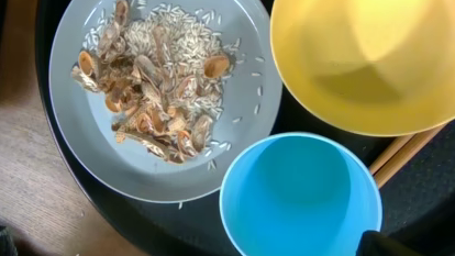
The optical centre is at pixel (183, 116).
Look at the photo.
Could you work out the 3D offset from the gripper's fingertips to the beige-brown flaky food scraps? Three numbers please, in cm, along the camera axes: x right, y down, z forward. (-2.6, -5.0, 17.2)
